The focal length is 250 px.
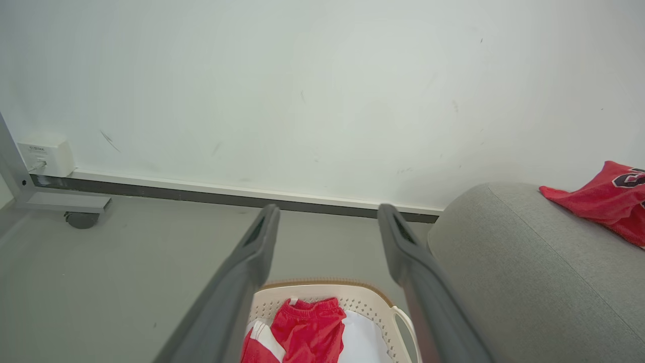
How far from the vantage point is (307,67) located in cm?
59.2

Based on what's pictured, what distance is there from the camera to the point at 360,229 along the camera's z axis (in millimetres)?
855

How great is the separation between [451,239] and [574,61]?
2.062ft

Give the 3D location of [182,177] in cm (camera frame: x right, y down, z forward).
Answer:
(-41.7, -4.8, 72.2)

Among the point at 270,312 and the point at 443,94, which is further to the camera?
the point at 443,94

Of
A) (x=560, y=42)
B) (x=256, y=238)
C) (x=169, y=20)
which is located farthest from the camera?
(x=560, y=42)

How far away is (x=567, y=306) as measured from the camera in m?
0.37

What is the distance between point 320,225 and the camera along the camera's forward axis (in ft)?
2.70

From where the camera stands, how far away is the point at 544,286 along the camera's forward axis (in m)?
0.40

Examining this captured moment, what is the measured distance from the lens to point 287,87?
2.012 feet

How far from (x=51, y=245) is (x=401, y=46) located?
3.150 feet

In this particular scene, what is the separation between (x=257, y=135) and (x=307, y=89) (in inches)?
7.20

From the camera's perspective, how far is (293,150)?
0.72m

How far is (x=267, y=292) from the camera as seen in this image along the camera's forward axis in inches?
17.40

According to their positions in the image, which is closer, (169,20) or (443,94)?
(169,20)

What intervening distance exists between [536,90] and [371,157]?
20.35 inches

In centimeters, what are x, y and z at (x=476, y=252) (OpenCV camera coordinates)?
(33.9, 13.0, 53.6)

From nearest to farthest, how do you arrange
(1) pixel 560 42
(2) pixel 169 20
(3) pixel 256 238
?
(3) pixel 256 238 < (2) pixel 169 20 < (1) pixel 560 42

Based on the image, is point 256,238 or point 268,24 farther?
point 268,24

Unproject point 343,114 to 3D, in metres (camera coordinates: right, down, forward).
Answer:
(0.056, -0.217, 0.673)

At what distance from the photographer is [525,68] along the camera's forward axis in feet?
2.14

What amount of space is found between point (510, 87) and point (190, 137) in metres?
0.91

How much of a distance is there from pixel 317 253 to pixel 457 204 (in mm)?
402
